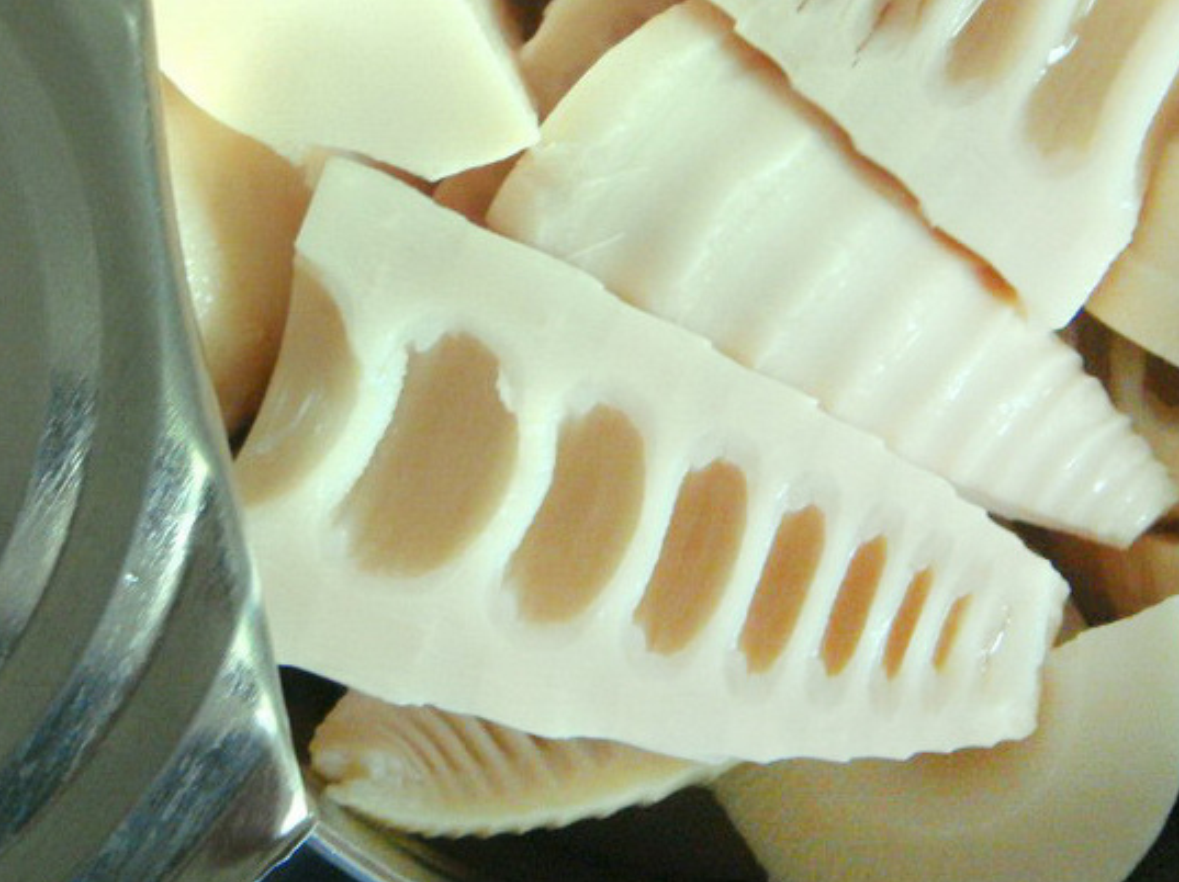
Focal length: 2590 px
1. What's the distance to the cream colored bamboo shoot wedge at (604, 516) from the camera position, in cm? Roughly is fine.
23 centimetres
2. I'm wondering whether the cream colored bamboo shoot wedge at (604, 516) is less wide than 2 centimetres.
no
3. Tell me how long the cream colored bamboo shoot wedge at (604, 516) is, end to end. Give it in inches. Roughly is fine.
3 inches
